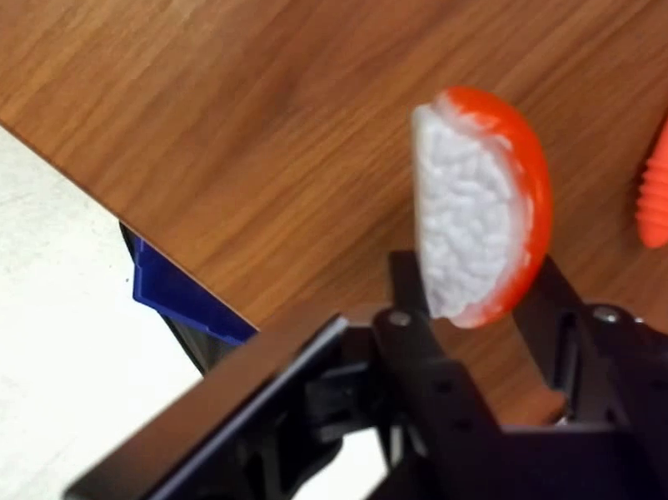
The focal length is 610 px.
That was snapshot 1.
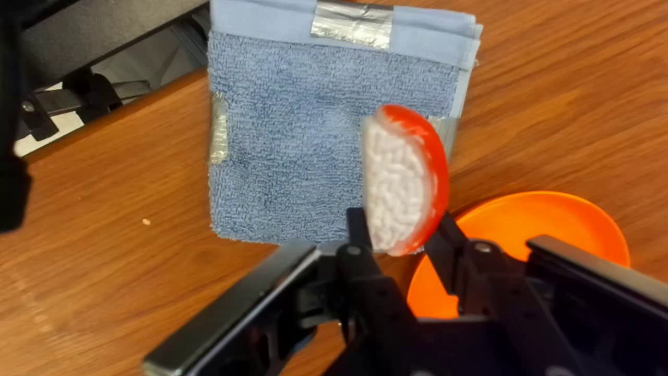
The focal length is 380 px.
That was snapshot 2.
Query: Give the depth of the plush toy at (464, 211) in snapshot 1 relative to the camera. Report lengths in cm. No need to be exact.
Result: 14
